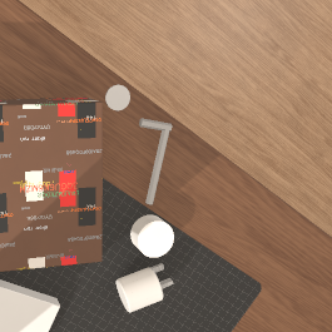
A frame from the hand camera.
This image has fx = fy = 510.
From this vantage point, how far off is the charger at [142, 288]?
53.8 centimetres.
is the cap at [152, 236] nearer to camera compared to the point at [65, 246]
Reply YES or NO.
NO.
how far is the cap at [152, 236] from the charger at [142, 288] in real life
5.6 centimetres.
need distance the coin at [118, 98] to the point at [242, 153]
96.9 centimetres.
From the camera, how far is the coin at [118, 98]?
52.4 centimetres.
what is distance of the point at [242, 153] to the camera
145.9 centimetres.
